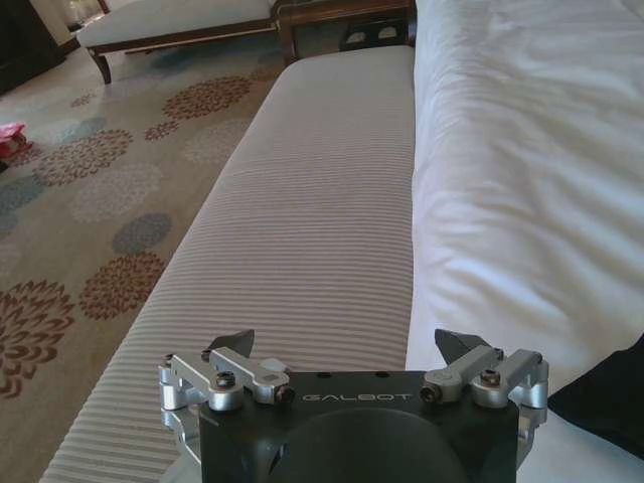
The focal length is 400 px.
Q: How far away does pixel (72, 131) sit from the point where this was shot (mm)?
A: I'd say 2465mm.
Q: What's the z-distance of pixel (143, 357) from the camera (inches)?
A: Estimated at 22.8in.
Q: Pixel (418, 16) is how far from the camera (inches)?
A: About 45.2in.
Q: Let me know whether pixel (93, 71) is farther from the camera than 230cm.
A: yes
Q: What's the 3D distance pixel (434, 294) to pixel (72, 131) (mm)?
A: Looks like 2773mm.
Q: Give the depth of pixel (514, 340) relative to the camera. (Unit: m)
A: 0.307m.
